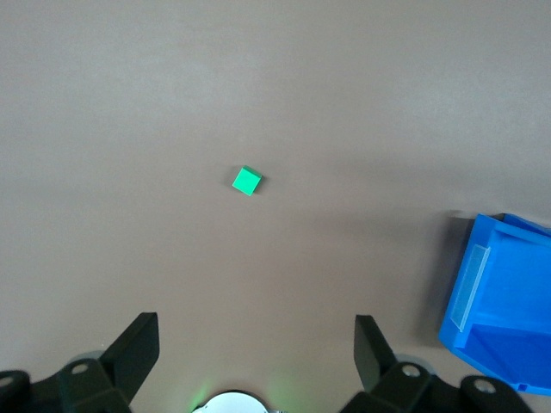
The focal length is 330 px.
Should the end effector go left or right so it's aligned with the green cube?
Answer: left
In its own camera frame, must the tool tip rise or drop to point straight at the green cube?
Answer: up
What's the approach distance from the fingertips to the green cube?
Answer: approximately 398 millimeters
